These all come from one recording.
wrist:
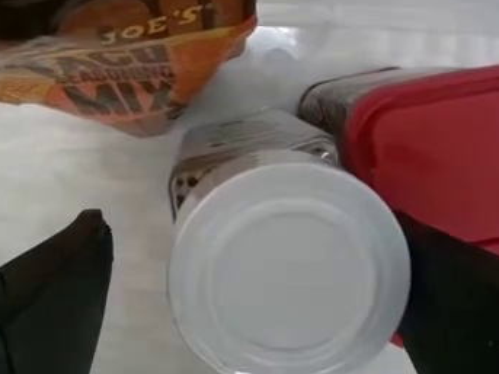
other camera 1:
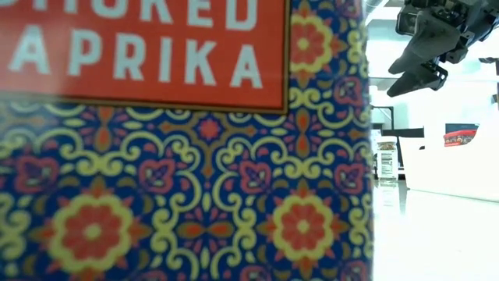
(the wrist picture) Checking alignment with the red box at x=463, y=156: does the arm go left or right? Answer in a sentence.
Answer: To bring the tool in line with the red box at x=463, y=156, nudge it right.
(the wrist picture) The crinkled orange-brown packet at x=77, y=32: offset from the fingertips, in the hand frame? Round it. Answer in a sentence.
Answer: In gripper coordinates, the offset from the fingertips to the crinkled orange-brown packet at x=77, y=32 is 1 in to the left, 2 in up and 1 in back.
